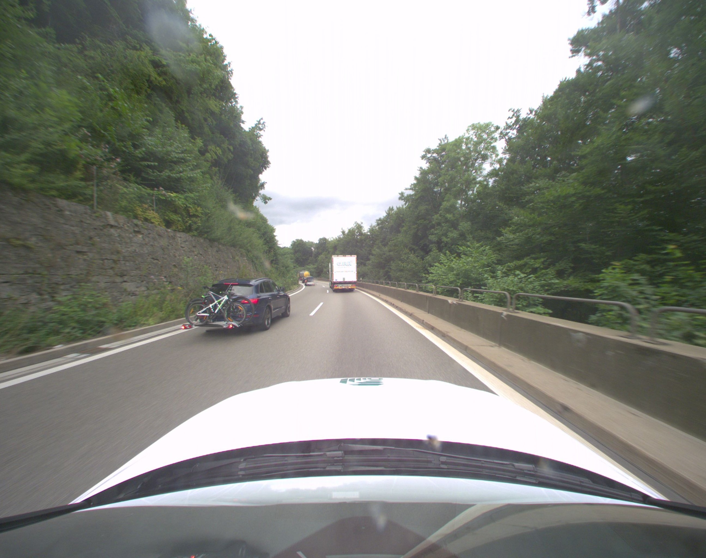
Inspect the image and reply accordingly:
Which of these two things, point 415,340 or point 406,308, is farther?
point 406,308

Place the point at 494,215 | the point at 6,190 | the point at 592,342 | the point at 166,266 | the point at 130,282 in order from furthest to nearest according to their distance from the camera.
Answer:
the point at 494,215, the point at 166,266, the point at 130,282, the point at 6,190, the point at 592,342

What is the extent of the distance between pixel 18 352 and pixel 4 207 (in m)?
3.56

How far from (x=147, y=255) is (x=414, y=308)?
36.3 ft

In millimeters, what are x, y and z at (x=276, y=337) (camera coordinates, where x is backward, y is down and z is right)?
(-7049, 1577, -2189)

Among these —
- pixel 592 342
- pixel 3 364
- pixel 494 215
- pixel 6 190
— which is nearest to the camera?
pixel 592 342

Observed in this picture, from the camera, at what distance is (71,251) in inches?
286

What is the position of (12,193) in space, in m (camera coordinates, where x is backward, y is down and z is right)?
(-6.35, -2.00, -8.32)

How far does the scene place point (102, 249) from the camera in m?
8.26

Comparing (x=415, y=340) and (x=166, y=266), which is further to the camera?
(x=166, y=266)

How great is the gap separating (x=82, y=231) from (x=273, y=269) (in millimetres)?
21187

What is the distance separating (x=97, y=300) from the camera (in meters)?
6.88

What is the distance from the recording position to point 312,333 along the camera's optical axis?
739cm

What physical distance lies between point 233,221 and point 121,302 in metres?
12.1

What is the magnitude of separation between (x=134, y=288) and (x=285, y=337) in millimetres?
6306

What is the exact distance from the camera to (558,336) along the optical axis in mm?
3865

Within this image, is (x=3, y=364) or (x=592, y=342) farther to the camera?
(x=3, y=364)

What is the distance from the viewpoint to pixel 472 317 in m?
6.68

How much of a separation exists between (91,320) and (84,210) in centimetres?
374

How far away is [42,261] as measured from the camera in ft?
21.6

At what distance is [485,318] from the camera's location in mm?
6069

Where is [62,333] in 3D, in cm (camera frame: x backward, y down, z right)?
(-622, 129, -695)

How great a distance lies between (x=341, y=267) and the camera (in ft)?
88.9
